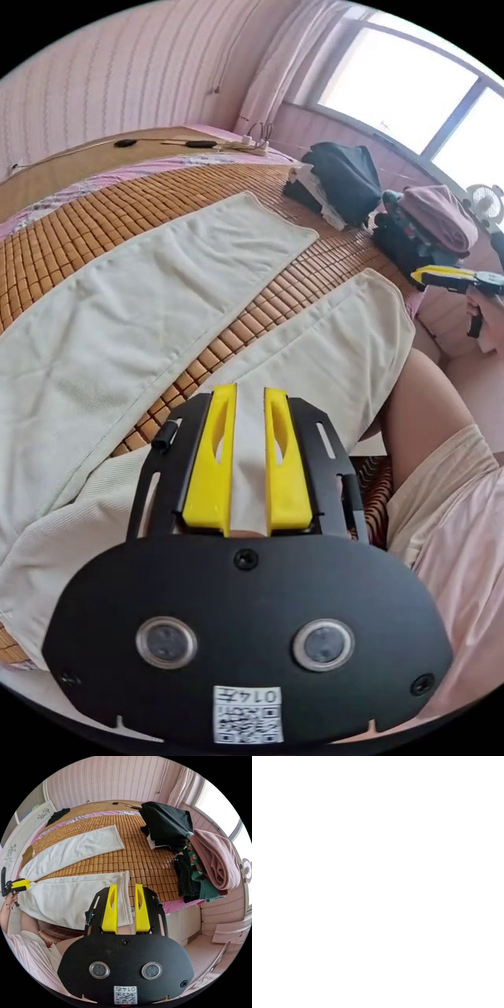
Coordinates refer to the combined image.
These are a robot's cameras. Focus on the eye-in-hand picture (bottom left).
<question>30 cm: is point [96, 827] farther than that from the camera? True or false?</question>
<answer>true</answer>
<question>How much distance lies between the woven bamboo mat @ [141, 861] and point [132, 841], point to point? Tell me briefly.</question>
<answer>About 17.0 cm.</answer>
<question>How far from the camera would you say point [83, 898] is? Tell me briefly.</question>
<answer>Maybe 29.1 cm.</answer>
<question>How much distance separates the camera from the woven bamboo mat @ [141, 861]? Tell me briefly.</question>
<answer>Close to 38.4 cm.</answer>
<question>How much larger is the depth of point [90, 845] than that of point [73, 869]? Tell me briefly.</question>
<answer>5.3 cm farther.</answer>
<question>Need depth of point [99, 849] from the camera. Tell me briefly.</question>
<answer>38.1 cm or so.</answer>
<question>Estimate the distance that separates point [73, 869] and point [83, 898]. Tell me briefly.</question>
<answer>Around 18.5 cm.</answer>
